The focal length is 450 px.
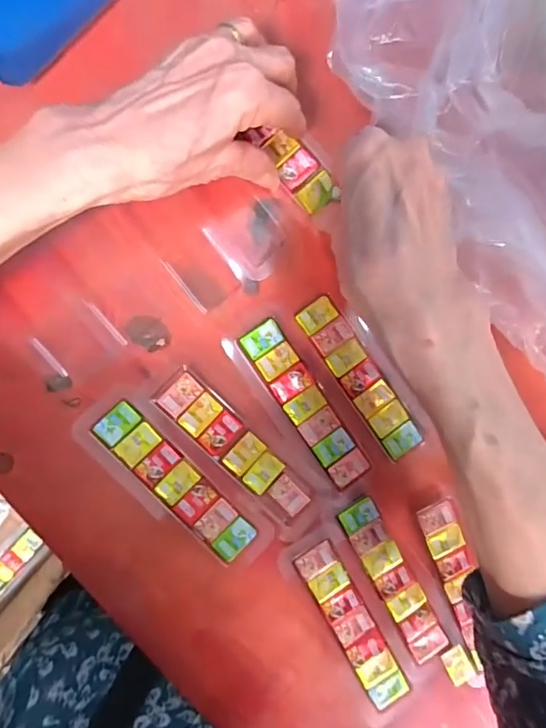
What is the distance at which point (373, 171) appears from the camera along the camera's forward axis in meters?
0.21

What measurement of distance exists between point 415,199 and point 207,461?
0.620 feet

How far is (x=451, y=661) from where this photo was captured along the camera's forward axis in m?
0.31

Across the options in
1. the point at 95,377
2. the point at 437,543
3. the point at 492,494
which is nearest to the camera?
the point at 492,494

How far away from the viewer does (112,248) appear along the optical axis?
28.1 centimetres

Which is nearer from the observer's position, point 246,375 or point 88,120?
point 88,120

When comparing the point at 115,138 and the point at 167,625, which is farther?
the point at 167,625

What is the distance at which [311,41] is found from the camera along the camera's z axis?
0.30 meters

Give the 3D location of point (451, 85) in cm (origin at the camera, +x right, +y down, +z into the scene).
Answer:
(9.8, -15.4, 25.0)

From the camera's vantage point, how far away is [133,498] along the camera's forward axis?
0.28m

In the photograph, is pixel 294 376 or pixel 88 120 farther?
pixel 294 376

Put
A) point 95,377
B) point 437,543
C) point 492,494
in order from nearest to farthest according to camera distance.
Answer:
1. point 492,494
2. point 95,377
3. point 437,543

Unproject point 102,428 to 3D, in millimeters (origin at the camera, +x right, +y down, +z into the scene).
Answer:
(-103, 39, 271)

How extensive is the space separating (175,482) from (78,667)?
165 mm

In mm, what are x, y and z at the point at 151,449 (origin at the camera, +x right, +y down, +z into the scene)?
(-74, 52, 275)

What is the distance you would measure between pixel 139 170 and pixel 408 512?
0.870ft

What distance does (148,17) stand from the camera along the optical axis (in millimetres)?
288

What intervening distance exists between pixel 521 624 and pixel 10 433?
28.3 cm

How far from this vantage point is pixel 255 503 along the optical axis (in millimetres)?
287

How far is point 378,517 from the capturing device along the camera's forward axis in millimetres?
301

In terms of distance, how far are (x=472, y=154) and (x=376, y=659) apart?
12.93 inches

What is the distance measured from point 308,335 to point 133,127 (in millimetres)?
152

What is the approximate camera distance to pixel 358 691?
30.2cm
